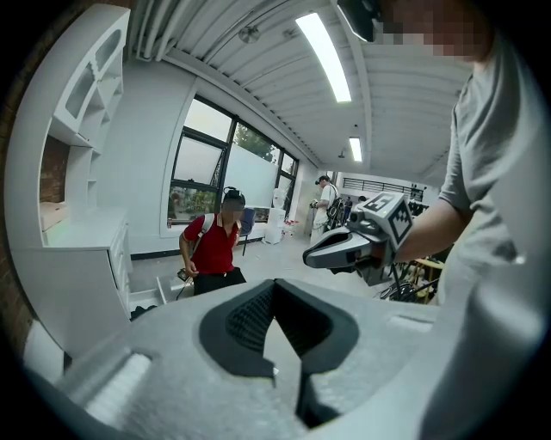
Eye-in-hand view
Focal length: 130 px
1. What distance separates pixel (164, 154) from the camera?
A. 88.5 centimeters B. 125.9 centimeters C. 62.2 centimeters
B.
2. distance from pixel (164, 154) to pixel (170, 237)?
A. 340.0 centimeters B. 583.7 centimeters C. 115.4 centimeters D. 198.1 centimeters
C.
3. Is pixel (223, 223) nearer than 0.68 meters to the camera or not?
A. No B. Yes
A.
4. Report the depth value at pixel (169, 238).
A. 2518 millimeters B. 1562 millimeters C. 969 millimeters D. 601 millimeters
B.
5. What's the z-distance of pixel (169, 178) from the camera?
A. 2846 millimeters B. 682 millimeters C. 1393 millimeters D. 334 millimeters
C.
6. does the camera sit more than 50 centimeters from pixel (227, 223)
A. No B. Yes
B.
